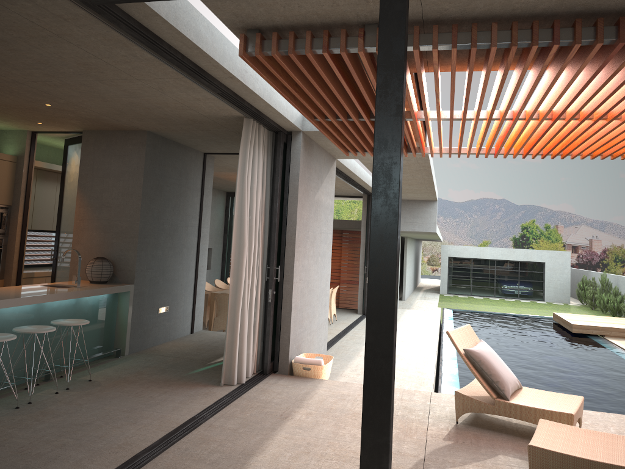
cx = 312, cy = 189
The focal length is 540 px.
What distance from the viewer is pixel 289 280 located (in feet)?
21.6

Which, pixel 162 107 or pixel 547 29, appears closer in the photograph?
pixel 547 29

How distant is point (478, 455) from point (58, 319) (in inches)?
177

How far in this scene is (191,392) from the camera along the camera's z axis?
5472mm

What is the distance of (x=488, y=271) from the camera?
30.2 metres

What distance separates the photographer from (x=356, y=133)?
584 centimetres

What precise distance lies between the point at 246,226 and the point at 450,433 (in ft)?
9.49

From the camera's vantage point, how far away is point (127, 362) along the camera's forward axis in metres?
6.57

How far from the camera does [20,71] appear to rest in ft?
15.8

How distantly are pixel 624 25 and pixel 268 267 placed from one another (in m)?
4.59

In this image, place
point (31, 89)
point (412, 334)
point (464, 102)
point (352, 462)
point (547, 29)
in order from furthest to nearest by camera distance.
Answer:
point (412, 334) → point (31, 89) → point (464, 102) → point (352, 462) → point (547, 29)

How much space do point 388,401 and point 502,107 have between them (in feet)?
10.7

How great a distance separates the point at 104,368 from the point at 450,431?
3909 mm

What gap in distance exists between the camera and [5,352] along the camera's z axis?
5236 mm

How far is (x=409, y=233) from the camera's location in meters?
18.9

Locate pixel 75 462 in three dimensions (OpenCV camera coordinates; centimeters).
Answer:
(-162, 187, 369)

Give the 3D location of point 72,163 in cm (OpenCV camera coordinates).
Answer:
(-356, -37, 801)

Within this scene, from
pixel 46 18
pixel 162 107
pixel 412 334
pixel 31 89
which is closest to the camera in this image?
pixel 46 18

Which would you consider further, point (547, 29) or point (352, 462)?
point (352, 462)

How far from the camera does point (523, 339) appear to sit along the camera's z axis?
12.0 metres

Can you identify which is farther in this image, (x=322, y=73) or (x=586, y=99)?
(x=586, y=99)

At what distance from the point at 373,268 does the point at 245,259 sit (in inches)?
148

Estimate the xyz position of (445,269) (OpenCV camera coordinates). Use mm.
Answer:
(7566, 4525, 30599)
